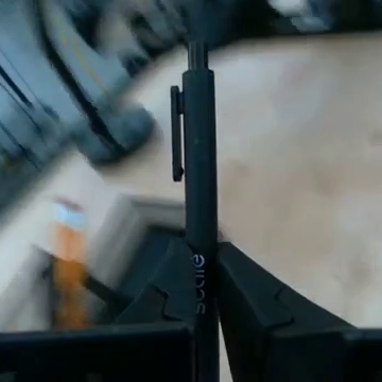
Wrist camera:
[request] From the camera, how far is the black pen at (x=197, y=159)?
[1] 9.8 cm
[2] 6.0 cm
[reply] [1]
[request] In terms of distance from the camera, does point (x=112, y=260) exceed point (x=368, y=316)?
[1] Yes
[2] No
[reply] [1]
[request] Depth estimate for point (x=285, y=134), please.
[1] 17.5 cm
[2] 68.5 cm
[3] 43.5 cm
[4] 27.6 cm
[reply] [3]
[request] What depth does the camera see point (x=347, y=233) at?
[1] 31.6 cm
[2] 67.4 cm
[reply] [1]
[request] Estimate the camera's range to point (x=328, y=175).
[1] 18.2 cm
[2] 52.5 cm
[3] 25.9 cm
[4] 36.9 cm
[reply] [4]
